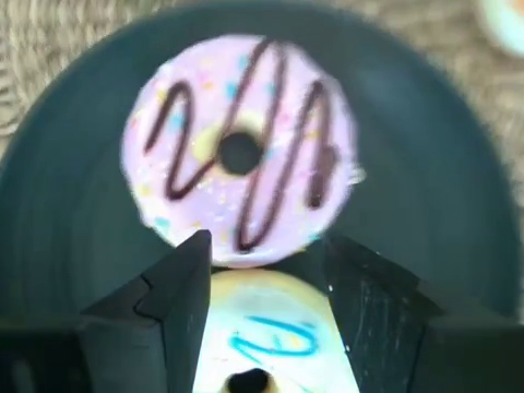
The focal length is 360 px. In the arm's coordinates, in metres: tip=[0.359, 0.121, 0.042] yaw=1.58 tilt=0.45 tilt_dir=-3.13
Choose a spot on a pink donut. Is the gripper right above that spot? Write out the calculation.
Pink donut: pixel (239, 150)
Going straight down, the gripper lands at: (269, 252)
Gap right in the picture ≈ -0.011 m
Gap up in the picture ≈ 0.035 m
Picture right, in the arm's axes = (cos(yaw), sin(yaw)) = (cos(1.58), sin(1.58)) = (-0.009, 1.000)
Picture up, in the arm's axes = (-sin(yaw), cos(yaw)) = (-1.000, -0.009)
Move = gap right * picture right + gap up * picture up = -0.011 * (-0.009, 1.000) + 0.035 * (-1.000, -0.009) = (-0.035, -0.011) m
New position = tip + move = (0.359, 0.121) + (-0.035, -0.011) = (0.324, 0.110) m
Distance to move = sqrt((-0.035)^2 + (-0.011)^2) = 0.037 m
Lined up (within 0.02 m)? 0.037 >= 0.02, so no
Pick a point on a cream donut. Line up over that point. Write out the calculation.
Cream donut: pixel (261, 338)
Going straight down, the gripper lands at: (269, 252)
Gap right in the picture ≈ -0.003 m
Gap up in the picture ≈ -0.029 m
Picture right, in the arm's axes = (cos(yaw), sin(yaw)) = (cos(1.58), sin(1.58)) = (-0.009, 1.000)
Picture up, in the arm's axes = (-sin(yaw), cos(yaw)) = (-1.000, -0.009)
Move = gap right * picture right + gap up * picture up = -0.003 * (-0.009, 1.000) + (-0.029) * (-1.000, -0.009) = (0.029, -0.003) m
New position = tip + move = (0.359, 0.121) + (0.029, -0.003) = (0.388, 0.118) m
Distance to move = sqrt(0.029^2 + (-0.003)^2) = 0.029 m
Lined up to begin with (within 0.02 m)? 0.029 >= 0.02, so no
